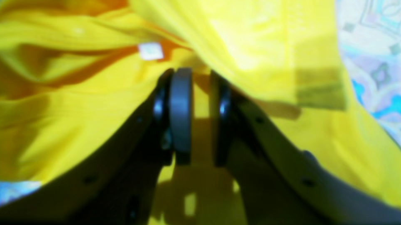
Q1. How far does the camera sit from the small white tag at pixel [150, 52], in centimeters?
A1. 14.3 centimeters.

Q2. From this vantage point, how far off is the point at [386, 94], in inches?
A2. 5.8 inches.

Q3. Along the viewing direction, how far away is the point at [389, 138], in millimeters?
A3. 143 millimeters.

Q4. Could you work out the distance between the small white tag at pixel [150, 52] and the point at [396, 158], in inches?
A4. 6.4 inches.

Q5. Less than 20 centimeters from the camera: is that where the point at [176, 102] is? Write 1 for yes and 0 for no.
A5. 1

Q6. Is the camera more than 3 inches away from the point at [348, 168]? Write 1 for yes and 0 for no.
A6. 1

